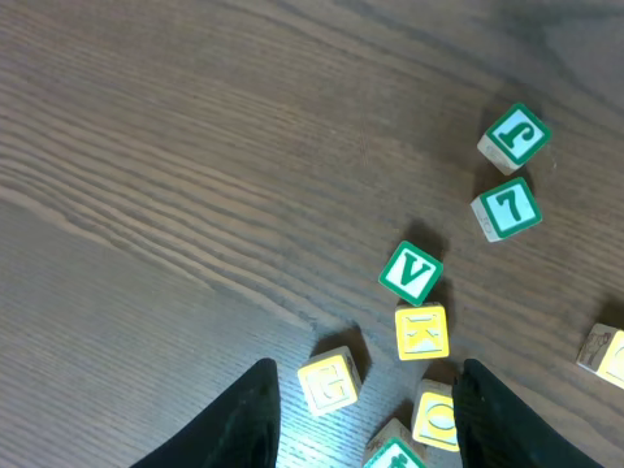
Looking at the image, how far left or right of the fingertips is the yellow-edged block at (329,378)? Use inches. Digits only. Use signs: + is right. -0.8
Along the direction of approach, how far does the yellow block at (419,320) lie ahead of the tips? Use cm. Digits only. 13.5
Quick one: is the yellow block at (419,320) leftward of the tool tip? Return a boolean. false
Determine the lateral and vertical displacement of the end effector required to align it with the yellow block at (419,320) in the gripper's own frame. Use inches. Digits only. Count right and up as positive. 1.3, -3.4
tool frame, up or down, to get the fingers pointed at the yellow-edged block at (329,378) down
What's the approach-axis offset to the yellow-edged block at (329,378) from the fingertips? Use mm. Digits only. 121
